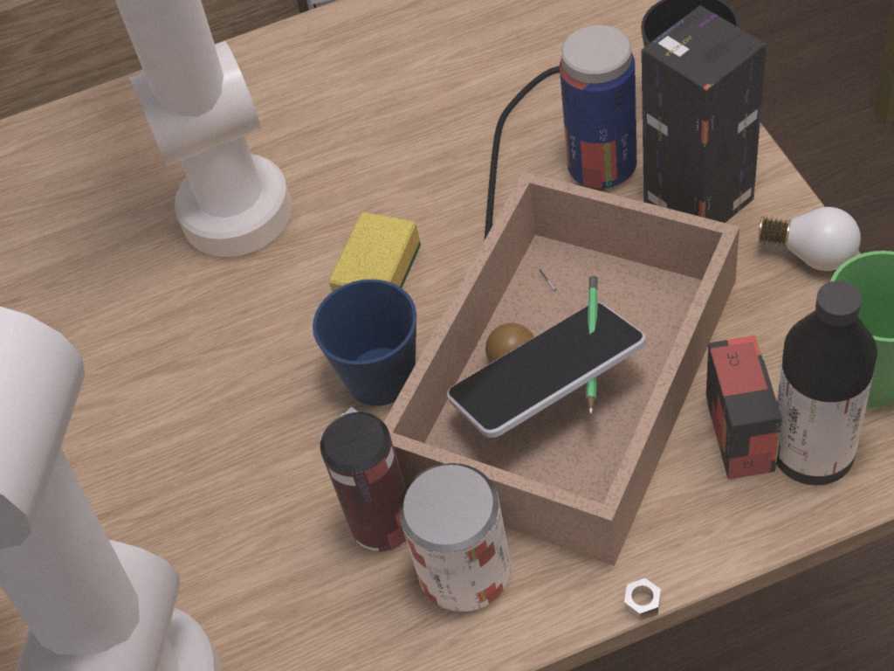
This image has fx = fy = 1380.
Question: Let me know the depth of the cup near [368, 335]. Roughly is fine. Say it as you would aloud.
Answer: One thousand two hundred twenty-two millimetres

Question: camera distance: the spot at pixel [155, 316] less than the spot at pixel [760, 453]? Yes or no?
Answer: No

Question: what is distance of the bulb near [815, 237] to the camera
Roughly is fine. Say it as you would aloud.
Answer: One thousand one hundred ninety-one millimetres

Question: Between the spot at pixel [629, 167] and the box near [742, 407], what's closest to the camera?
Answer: The box near [742, 407]

